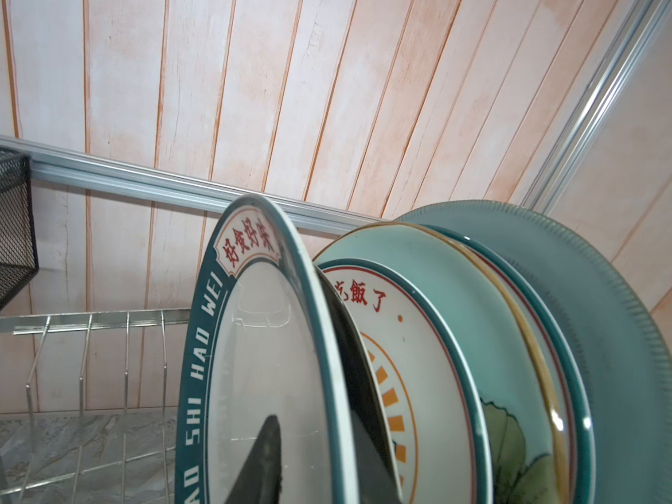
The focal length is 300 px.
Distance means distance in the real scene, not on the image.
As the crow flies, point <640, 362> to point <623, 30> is 0.591 m.
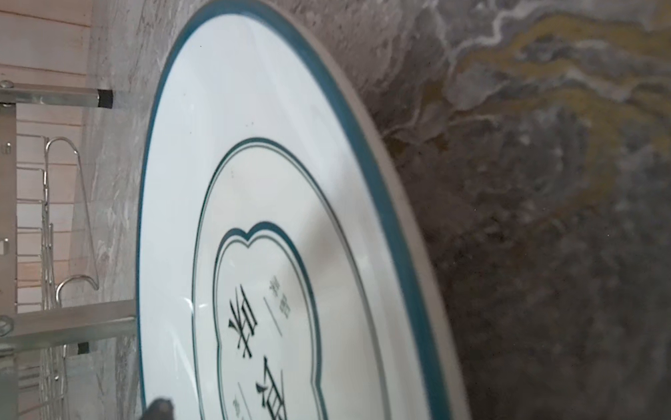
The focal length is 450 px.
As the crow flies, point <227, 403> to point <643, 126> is 0.156 m.
